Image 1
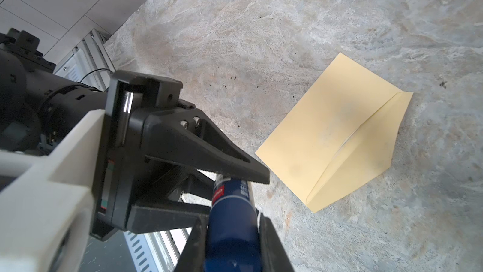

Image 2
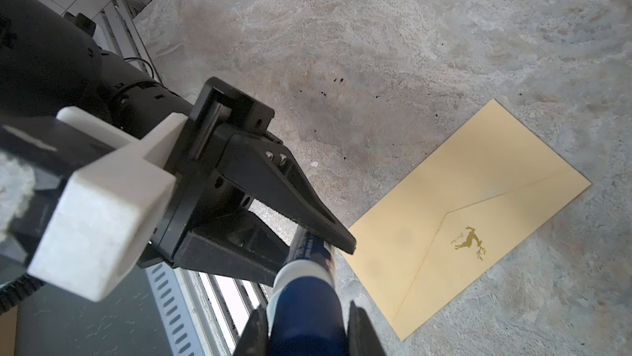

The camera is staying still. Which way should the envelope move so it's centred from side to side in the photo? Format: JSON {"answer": "left"}
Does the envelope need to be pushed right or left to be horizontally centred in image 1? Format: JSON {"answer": "left"}
